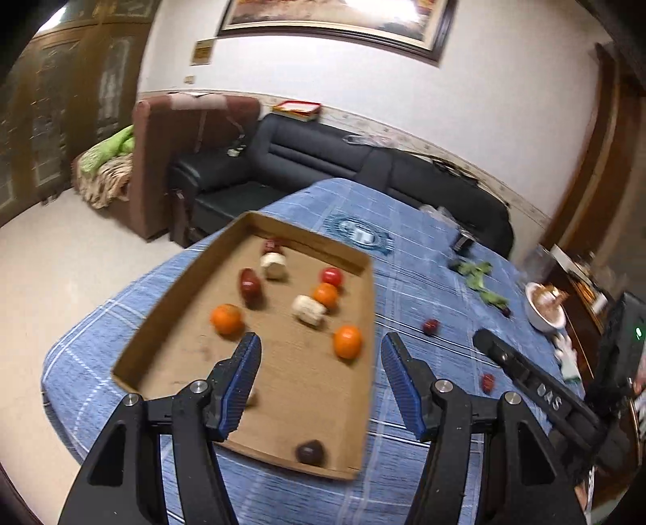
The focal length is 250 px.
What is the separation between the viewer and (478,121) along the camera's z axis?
114.1 centimetres

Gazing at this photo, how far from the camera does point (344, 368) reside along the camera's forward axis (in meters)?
0.25

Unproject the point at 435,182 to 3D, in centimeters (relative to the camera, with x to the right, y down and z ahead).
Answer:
(65.8, -52.1, 127.2)

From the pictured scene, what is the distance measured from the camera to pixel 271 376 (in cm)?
21.4

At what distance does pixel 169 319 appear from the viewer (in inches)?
8.42

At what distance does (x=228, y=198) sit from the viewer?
1.26 meters

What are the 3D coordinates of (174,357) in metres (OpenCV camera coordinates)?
(-0.138, 0.080, 0.194)

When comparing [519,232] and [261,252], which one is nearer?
[261,252]

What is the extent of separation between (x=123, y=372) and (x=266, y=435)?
0.430 feet

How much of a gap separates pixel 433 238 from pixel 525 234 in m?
1.38

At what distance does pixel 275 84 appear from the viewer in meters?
1.48

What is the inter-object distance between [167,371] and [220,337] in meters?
0.07

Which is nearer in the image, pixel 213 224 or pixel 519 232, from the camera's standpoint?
pixel 213 224

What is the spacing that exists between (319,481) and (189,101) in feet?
5.28

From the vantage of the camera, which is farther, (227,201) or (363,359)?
(227,201)

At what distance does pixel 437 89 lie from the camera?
1.14 meters

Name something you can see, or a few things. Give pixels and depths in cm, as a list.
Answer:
- blue checked tablecloth (424, 282): 43.4 cm
- black sofa (324, 158): 140.3 cm
- shallow cardboard tray (364, 364): 23.1 cm
- dark round fruit (311, 451): 15.2 cm
- red tomato (331, 275): 32.5 cm
- brown armchair (162, 162): 111.5 cm

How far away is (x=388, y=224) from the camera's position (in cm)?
59.6
